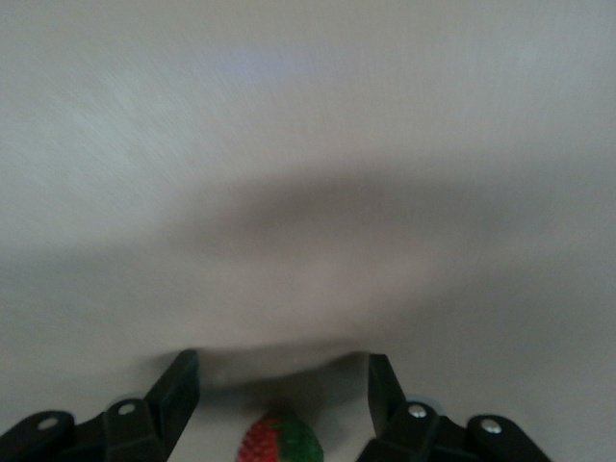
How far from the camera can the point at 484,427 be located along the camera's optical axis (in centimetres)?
10.0

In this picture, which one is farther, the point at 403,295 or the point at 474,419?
the point at 403,295

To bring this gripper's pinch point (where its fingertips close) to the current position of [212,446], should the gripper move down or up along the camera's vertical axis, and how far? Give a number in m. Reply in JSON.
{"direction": "down", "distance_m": 0.032}

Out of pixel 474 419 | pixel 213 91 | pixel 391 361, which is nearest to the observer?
pixel 474 419

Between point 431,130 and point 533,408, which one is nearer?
point 431,130

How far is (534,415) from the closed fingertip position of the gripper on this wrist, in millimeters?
113

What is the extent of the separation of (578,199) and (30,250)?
0.704 ft

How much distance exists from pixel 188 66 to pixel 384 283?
0.359ft

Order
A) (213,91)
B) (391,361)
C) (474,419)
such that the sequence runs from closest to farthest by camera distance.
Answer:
(474,419)
(213,91)
(391,361)

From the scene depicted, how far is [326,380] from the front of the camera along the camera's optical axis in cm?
15.6

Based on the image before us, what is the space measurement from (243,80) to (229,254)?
65mm

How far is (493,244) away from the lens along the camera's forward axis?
149 millimetres

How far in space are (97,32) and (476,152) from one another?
0.471 feet

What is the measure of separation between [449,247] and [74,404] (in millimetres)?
165

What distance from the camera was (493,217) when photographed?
14.7cm

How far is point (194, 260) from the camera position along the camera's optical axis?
14.4 centimetres

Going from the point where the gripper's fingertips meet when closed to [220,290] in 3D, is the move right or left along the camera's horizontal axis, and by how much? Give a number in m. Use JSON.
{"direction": "left", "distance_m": 0.024}

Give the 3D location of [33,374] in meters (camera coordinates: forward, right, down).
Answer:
(0.148, -0.111, 0.057)

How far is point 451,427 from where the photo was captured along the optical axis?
10.9 cm

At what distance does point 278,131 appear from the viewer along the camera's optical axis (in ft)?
0.449

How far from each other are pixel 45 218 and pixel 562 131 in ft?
0.654

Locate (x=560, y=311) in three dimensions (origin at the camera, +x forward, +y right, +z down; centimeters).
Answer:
(15.6, 10.6, 3.3)

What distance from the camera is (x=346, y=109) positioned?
0.449 feet

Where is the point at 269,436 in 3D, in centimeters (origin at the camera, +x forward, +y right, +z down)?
(14.3, -1.6, 7.9)

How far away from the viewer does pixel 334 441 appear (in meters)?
0.161

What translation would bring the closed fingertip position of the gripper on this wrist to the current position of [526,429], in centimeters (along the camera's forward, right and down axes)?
(0.1, 10.7, 2.9)
